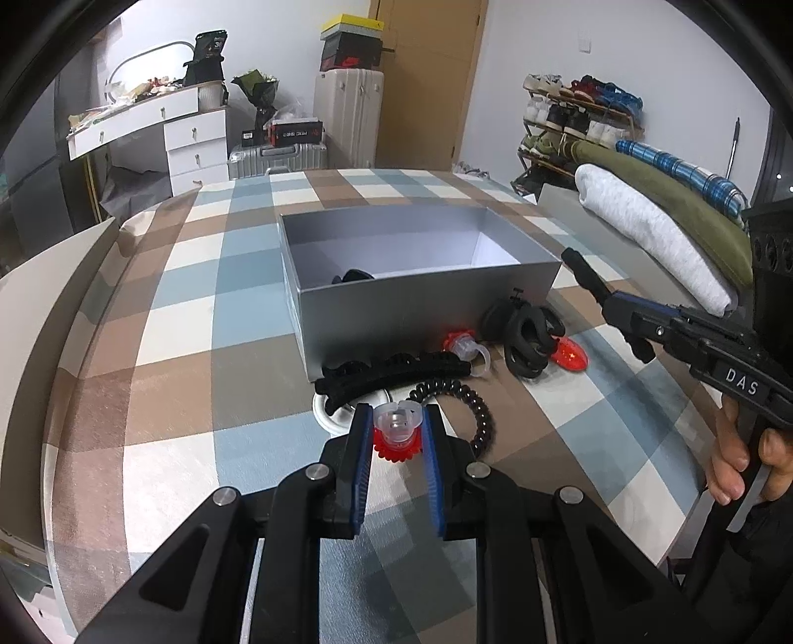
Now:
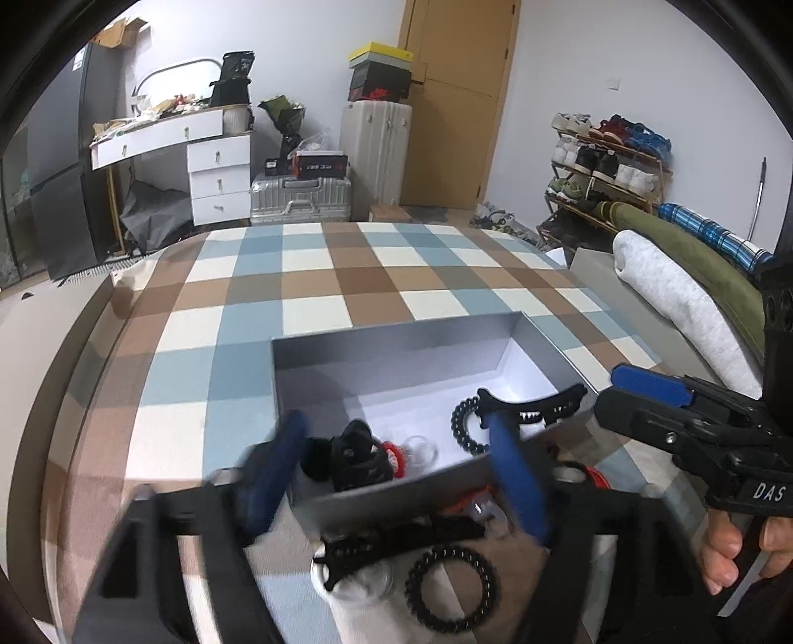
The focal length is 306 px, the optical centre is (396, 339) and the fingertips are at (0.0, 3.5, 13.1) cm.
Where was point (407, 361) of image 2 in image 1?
[393, 245]
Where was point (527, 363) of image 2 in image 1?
[497, 252]
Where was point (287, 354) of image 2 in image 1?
[295, 231]
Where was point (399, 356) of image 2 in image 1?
[386, 239]
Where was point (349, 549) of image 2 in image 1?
[346, 371]
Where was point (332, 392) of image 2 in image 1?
[330, 271]
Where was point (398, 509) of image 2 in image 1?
[391, 331]
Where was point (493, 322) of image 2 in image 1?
[465, 213]
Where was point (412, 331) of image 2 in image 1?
[395, 215]
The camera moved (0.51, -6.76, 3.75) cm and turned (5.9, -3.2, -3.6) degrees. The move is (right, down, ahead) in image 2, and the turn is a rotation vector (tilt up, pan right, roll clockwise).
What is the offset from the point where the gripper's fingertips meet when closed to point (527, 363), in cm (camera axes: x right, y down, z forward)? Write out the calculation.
Same point in image 1: (497, 252)
Lens distortion: too large to triangulate
Depth by eye ≈ 21.9 cm
Right of the camera ≈ 10.0 cm
Down from the camera ≈ 1.9 cm
From the fingertips = (right, down, depth) - fingertips = (10.0, 1.9, 21.9) - (0.0, 3.5, 13.1) = (10.0, -1.6, 8.8) cm
If I closed now, would that point be between the fingertips? no
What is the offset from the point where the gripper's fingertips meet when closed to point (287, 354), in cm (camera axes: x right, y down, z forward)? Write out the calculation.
Same point in image 1: (295, 231)
Lens distortion: too large to triangulate
Depth by eye ≈ 16.8 cm
Right of the camera ≈ -6.3 cm
Down from the camera ≈ 0.9 cm
From the fingertips = (right, down, depth) - fingertips = (-6.3, 0.9, 16.8) - (0.0, 3.5, 13.1) = (-6.3, -2.6, 3.7) cm
If I closed now, would that point be between the fingertips? no
